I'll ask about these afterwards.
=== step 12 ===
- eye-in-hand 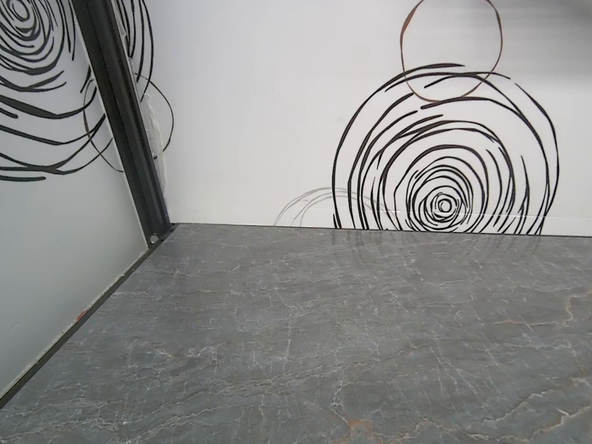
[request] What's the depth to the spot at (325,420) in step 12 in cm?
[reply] ~23 centimetres
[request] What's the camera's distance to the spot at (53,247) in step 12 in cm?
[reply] ~41 centimetres
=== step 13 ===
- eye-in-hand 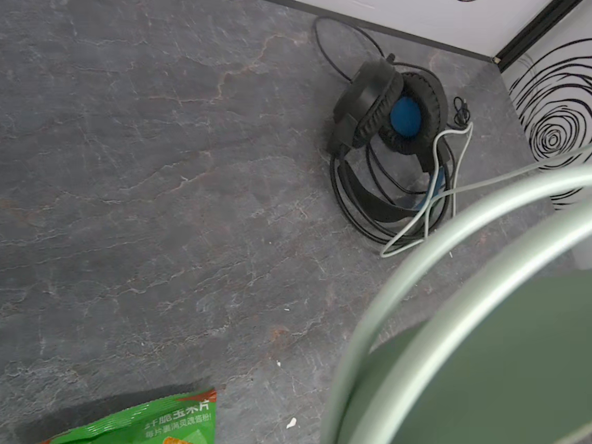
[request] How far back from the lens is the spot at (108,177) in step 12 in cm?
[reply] ~49 centimetres
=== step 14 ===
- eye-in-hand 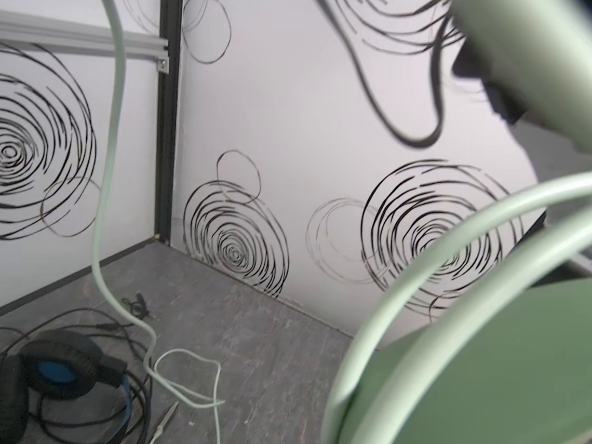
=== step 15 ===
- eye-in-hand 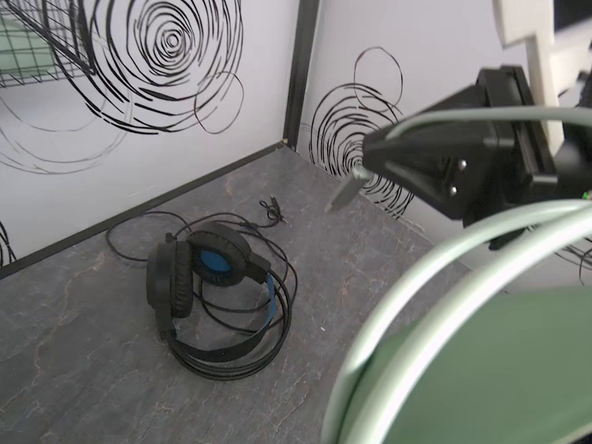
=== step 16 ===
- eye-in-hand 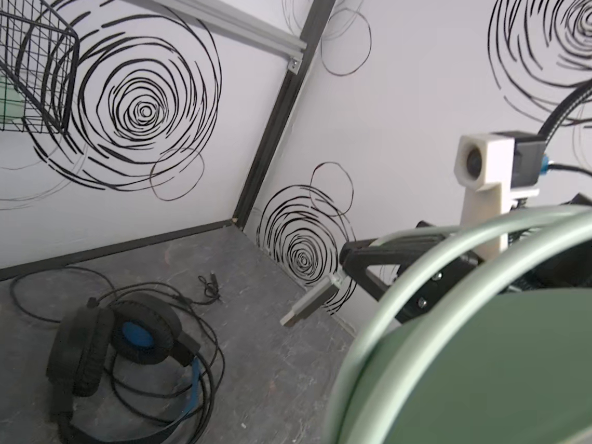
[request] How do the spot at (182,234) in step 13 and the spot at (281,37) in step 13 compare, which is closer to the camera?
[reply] the spot at (182,234) in step 13
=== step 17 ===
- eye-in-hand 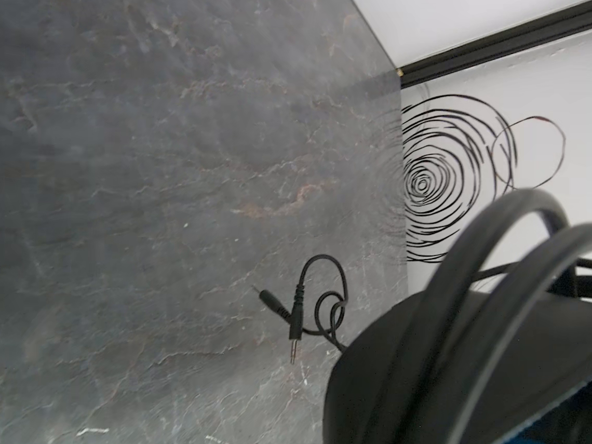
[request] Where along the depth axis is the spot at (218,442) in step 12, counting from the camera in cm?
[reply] ~23 centimetres
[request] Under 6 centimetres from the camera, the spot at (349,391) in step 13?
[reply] no
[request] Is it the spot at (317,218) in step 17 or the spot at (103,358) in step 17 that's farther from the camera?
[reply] the spot at (317,218) in step 17
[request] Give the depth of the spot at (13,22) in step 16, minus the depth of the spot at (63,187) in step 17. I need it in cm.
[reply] 26 centimetres
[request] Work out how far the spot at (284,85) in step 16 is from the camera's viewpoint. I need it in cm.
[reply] ~82 centimetres
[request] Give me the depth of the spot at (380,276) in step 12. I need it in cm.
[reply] ~38 centimetres
